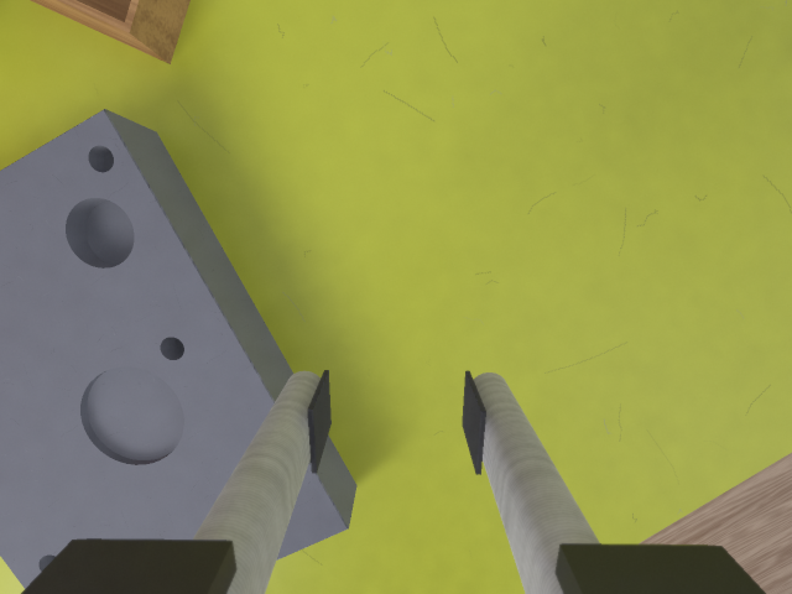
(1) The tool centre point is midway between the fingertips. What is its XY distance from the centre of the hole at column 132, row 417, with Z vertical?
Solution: 121 mm
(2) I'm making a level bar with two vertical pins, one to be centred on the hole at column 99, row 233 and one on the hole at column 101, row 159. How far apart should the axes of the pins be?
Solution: 29 mm
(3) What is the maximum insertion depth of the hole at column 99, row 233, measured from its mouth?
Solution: 9 mm
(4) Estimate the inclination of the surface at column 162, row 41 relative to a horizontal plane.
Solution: 90°
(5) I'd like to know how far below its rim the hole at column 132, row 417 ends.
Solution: 3 mm
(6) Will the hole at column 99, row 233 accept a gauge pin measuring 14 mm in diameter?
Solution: yes
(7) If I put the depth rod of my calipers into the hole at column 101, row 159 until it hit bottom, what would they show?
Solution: 7 mm
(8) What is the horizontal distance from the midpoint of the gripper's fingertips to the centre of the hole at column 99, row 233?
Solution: 129 mm
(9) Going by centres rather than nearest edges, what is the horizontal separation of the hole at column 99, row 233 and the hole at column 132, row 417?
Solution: 79 mm
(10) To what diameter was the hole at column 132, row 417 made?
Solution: 46 mm
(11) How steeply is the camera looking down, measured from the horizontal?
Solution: 81°
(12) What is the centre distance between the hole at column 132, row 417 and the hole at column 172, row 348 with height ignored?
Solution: 37 mm
